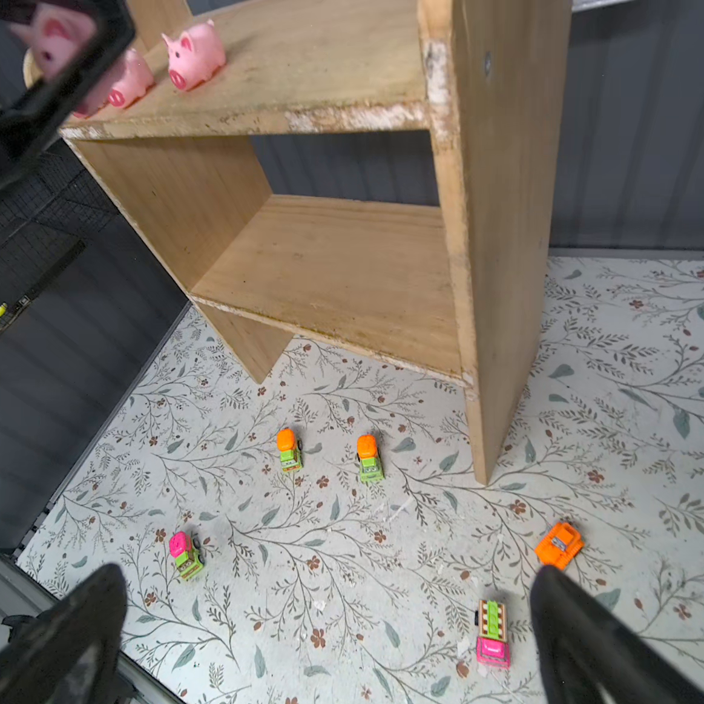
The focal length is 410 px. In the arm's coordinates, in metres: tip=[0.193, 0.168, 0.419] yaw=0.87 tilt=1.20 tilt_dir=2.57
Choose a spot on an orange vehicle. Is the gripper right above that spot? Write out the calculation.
Orange vehicle: pixel (562, 543)
Spot straight below the gripper: (464, 692)
Offset right in the image ≈ 0.121 m
Offset up in the image ≈ 0.105 m
Image right, in the arm's axes = (cos(yaw), sin(yaw)) = (cos(0.87), sin(0.87)) = (0.645, 0.764)
Image up, in the arm's axes = (-sin(yaw), cos(yaw)) = (-0.764, 0.645)
Move = offset right * image right + offset up * image up = 0.121 * (0.645, 0.764) + 0.105 * (-0.764, 0.645) = (-0.002, 0.160) m
Target = tip + move = (0.193, 0.168) + (-0.002, 0.160) = (0.191, 0.328) m
Length of the move = sqrt((-0.002)^2 + 0.160^2) = 0.160 m
Lined up (within 0.02 m)? 0.160 >= 0.02, so no
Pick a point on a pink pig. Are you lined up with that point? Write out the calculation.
Pink pig: pixel (198, 51)
Spot straight below the gripper: (464, 692)
Offset right in the image ≈ -0.077 m
Offset up in the image ≈ 0.315 m
Image right, in the arm's axes = (cos(yaw), sin(yaw)) = (cos(0.87), sin(0.87)) = (0.645, 0.764)
Image up, in the arm's axes = (-sin(yaw), cos(yaw)) = (-0.764, 0.645)
Move = offset right * image right + offset up * image up = -0.077 * (0.645, 0.764) + 0.315 * (-0.764, 0.645) = (-0.290, 0.144) m
Target = tip + move = (0.193, 0.168) + (-0.290, 0.144) = (-0.097, 0.312) m
Length of the move = sqrt((-0.290)^2 + 0.144^2) = 0.324 m
Lined up (within 0.02 m)? 0.324 >= 0.02, so no
